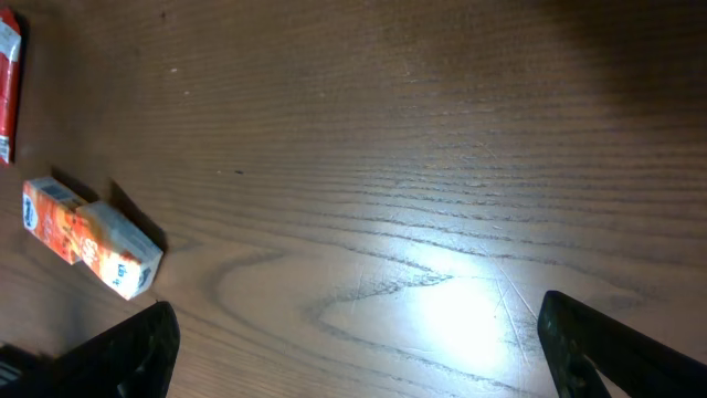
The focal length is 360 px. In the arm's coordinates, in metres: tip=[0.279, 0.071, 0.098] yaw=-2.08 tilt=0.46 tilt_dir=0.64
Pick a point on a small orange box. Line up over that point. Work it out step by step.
Small orange box: pixel (50, 200)
Where the gripper would land: (436, 217)
Gap right in the image ≈ -0.333 m
Gap up in the image ≈ -0.025 m (measured parallel to the ground, though from here the point appears above the landing spot)
Image right, in the arm's axes = (cos(yaw), sin(yaw)) = (cos(-2.08), sin(-2.08)) = (-0.487, -0.873)
Image up, in the arm's axes = (-sin(yaw), cos(yaw)) = (0.873, -0.487)
Move = gap right × image right + gap up × image up = -0.333 × (-0.487, -0.873) + (-0.025) × (0.873, -0.487) = (0.140, 0.303) m
Goal = tip + move = (0.279, 0.071) + (0.140, 0.303) = (0.419, 0.374) m
Length of the move = √(0.140² + 0.303²) = 0.334 m
Lined up already (within 0.02 m)? 0.334 ≥ 0.02, so no
